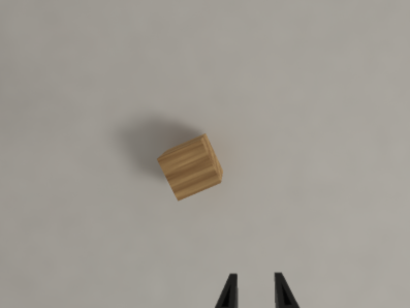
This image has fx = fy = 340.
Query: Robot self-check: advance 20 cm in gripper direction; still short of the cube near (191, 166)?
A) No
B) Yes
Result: A)
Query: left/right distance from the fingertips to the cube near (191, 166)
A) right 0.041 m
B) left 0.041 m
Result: B)
